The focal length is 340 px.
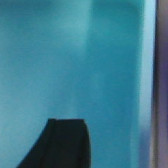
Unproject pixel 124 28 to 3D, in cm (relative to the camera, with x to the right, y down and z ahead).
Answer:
(2.9, -4.0, 24.6)

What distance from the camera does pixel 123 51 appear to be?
24.3 cm

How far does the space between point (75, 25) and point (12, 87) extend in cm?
5.7

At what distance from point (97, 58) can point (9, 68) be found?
58 millimetres

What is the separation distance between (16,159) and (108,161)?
6.1 cm

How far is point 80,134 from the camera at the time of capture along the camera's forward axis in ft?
0.347

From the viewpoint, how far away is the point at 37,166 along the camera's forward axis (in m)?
0.094

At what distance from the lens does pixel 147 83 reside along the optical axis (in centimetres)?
14.4

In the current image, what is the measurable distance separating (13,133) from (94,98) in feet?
0.177

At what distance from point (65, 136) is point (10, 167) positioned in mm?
125

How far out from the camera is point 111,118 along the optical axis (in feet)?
0.780

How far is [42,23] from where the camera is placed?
0.239 meters

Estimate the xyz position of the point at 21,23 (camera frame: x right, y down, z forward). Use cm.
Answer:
(-4.3, -4.2, 24.4)

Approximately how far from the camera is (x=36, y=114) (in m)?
0.225

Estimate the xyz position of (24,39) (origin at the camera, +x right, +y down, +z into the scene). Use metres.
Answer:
(-0.041, -0.031, 0.245)

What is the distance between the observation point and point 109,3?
23.2cm

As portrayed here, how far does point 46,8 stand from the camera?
0.757ft

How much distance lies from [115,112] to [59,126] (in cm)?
13.0
